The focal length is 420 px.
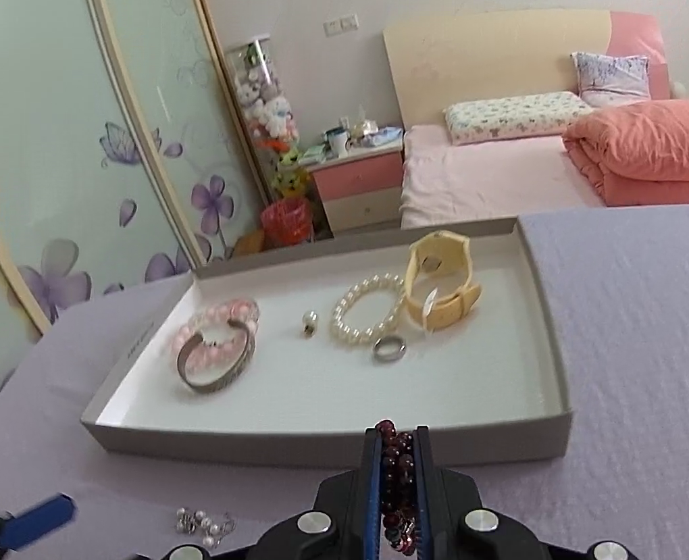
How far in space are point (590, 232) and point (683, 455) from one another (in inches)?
9.39

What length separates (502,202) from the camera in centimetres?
111.2

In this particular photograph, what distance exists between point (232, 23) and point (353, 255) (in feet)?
7.237

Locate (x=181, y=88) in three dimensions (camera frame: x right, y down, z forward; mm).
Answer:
(-782, -916, 1715)

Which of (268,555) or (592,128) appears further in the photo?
(592,128)

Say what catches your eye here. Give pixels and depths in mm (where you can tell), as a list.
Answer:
- small pendant (308, 324): 317 mm
- metal bangle (215, 363)
- grey tray (329, 441): 188 mm
- yellow watch (441, 282)
- pink bead bracelet (218, 319)
- ring (388, 348)

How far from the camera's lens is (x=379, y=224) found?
6.781 ft

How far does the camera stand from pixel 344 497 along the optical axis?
0.277 feet

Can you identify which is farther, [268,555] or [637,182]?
[637,182]

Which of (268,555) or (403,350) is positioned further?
(403,350)

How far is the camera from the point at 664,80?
5.013ft

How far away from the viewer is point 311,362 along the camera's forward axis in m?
0.288

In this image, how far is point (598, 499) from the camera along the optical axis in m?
0.144

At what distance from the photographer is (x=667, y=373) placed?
0.184 meters

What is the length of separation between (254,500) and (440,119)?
2087 millimetres

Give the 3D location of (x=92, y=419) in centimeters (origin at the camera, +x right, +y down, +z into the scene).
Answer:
(-20.0, 9.9, 26.7)

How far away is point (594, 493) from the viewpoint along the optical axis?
0.147 metres

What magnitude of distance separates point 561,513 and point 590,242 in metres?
0.253
